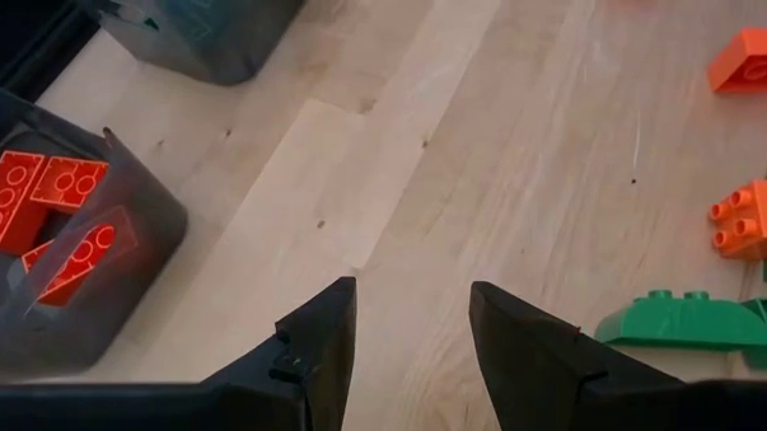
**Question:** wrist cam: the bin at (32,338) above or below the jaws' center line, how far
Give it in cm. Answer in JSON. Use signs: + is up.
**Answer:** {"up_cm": -5.6}

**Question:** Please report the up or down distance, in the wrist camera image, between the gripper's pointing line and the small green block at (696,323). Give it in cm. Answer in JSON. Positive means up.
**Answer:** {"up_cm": -4.9}

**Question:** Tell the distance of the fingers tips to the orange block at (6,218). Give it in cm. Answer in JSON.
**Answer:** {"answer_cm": 27.7}

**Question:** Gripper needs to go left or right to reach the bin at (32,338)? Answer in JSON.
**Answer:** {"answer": "left"}

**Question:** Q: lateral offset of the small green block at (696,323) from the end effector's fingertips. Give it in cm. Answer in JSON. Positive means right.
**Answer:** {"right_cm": 14.0}

